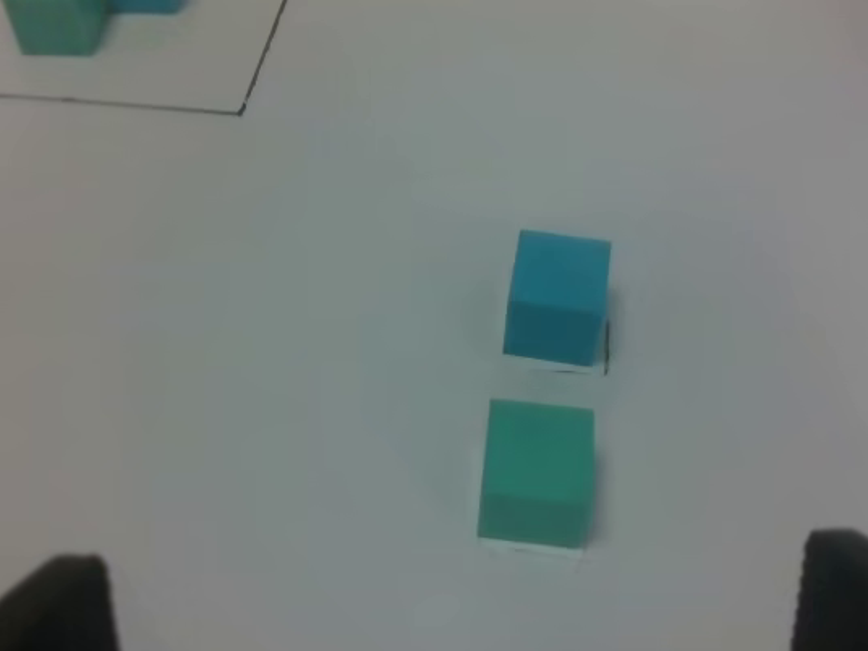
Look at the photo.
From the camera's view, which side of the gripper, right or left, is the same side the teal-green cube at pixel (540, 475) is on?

right

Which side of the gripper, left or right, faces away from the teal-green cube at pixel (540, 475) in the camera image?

left

